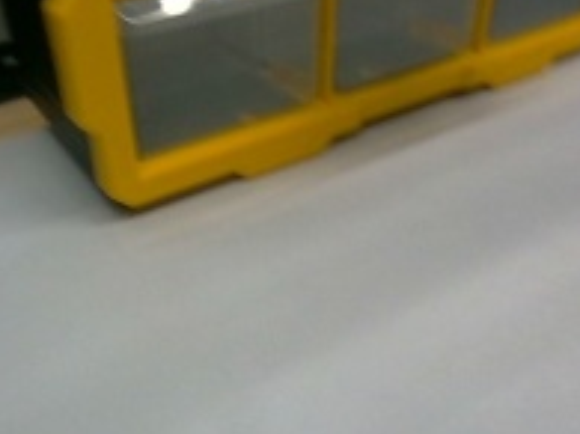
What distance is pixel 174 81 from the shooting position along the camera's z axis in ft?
1.01

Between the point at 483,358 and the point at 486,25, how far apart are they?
246 mm

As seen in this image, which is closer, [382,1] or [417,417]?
[417,417]

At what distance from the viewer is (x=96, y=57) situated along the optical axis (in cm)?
26.8

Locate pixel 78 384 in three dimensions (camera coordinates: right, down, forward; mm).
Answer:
(-80, 63, 235)

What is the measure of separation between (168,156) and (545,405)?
0.658 feet

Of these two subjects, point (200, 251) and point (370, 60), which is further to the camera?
point (370, 60)

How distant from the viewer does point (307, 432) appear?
0.728 ft

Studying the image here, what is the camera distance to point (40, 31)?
0.31 m

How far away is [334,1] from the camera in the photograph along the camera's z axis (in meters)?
0.34

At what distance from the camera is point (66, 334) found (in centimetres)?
25.6

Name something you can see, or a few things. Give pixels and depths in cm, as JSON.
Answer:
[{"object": "box", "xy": [334, 16], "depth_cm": 34.7}]

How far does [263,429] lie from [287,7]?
207 mm

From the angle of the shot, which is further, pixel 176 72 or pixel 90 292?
pixel 176 72

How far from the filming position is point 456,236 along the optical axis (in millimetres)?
313

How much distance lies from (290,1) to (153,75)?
0.08m

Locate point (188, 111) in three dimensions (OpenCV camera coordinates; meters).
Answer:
(-0.052, -0.053, 0.322)

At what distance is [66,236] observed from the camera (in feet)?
1.02
